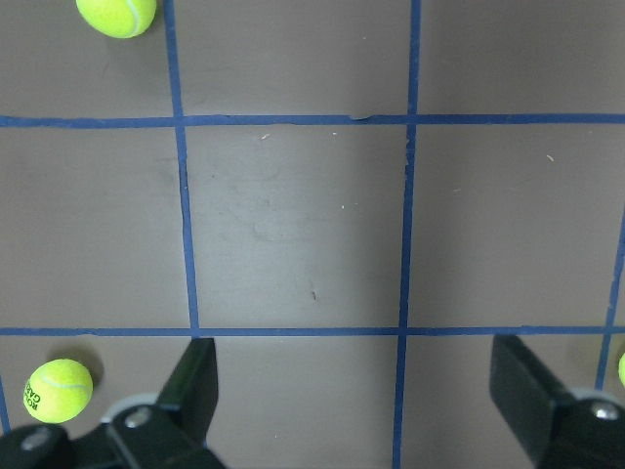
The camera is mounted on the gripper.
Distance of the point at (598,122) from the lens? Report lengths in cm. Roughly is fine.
47 cm
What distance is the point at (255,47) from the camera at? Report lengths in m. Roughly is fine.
0.45 m
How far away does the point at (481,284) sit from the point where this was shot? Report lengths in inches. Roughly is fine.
20 in
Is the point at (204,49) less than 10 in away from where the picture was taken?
no
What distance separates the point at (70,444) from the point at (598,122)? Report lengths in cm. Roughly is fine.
53 cm
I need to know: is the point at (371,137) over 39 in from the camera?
no
